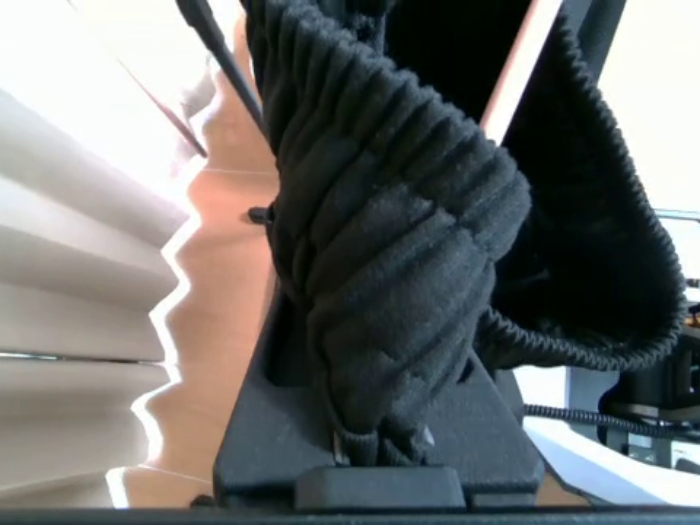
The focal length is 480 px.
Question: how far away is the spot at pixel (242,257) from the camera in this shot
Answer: 131.4 centimeters

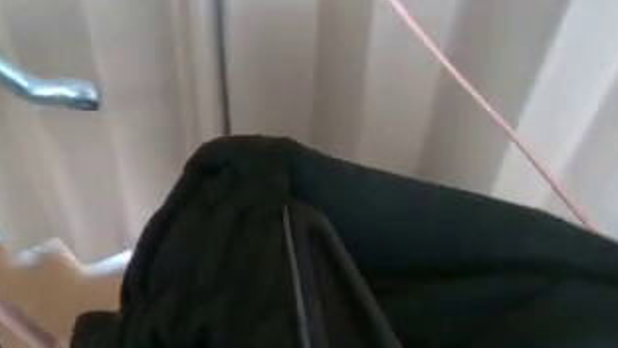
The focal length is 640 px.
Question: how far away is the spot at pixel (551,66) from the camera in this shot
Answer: 86.2 centimeters

